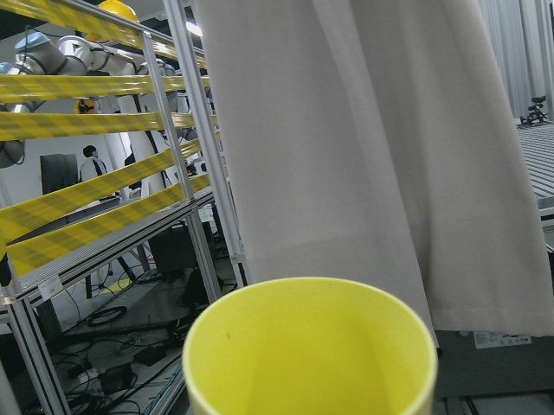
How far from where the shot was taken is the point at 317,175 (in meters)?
0.801

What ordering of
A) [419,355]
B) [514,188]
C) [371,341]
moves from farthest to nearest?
[514,188] > [371,341] > [419,355]

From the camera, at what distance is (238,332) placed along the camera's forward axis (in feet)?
0.475

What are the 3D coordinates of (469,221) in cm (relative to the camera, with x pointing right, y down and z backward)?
(35.8, 2.3, -74.7)

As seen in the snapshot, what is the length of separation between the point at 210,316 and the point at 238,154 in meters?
0.704

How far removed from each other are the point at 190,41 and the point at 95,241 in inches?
35.35

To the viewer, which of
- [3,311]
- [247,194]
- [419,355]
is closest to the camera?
[419,355]

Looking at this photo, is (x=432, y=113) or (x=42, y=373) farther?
(x=42, y=373)

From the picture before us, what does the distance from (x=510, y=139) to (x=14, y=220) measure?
3.866 ft

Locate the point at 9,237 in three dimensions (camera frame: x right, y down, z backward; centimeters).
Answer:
(-70.1, 7.4, -104.8)

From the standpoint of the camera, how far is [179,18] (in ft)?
2.610

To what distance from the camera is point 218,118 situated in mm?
813

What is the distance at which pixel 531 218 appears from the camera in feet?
2.262

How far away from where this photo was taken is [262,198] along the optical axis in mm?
830

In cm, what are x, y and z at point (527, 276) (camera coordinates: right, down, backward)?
(45.4, 12.2, -72.5)

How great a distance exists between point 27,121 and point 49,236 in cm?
34.5

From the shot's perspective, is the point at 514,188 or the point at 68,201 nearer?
the point at 514,188

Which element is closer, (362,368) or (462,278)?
(362,368)

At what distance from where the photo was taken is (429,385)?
0.107 m

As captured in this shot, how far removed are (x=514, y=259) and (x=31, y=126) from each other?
1292 mm

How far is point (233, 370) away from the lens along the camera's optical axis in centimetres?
14.0

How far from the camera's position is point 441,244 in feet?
2.525

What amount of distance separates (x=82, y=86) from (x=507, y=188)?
140.7cm
